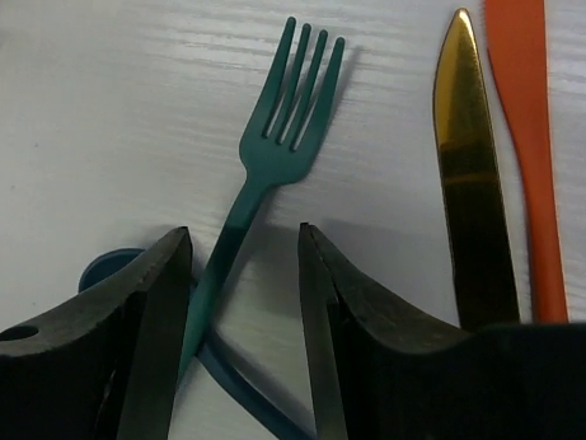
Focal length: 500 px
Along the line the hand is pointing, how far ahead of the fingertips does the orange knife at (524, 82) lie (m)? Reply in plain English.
0.019 m along the approach axis.
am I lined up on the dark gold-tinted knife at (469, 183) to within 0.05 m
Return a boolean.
False
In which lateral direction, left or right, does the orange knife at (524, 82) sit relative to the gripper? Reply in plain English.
Right, no doubt.
